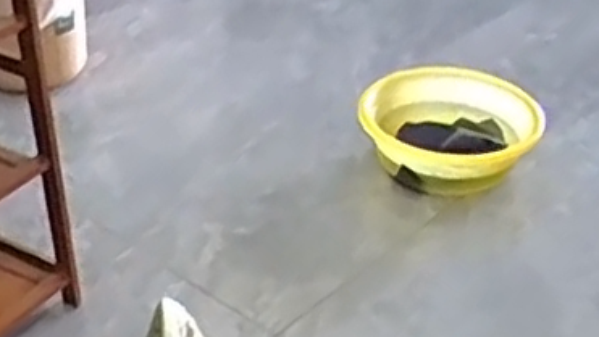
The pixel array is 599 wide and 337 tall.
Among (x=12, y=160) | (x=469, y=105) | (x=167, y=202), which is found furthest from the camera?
(x=469, y=105)

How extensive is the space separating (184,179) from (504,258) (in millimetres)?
471

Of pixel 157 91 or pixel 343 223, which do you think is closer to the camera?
pixel 343 223

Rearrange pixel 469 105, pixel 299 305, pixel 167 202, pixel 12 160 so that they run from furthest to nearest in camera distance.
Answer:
pixel 469 105 → pixel 167 202 → pixel 299 305 → pixel 12 160

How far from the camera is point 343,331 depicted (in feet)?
4.004

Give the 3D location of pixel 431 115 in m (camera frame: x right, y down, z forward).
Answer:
(0.219, -0.088, 1.567)

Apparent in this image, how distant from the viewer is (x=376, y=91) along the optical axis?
1572mm

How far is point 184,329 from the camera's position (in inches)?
43.24

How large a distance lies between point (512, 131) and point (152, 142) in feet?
2.019

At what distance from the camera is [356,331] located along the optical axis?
122.0cm

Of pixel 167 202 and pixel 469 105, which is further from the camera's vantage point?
pixel 469 105

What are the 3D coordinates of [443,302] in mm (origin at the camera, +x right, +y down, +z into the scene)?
(192, 178, 1253)

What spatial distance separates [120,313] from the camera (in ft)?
4.117

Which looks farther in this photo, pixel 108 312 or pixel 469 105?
pixel 469 105

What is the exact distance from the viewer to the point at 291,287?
4.117 feet

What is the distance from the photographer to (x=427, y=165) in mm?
1420

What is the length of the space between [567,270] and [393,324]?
278 mm

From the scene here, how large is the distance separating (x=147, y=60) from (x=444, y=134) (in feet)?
1.690

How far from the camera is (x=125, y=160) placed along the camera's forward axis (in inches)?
67.30

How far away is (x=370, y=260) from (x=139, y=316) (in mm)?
337

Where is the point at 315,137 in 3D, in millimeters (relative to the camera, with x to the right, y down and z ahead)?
(29, -52, 1651)

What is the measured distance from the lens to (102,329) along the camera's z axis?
1.246 metres

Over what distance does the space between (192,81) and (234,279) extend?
0.506 meters
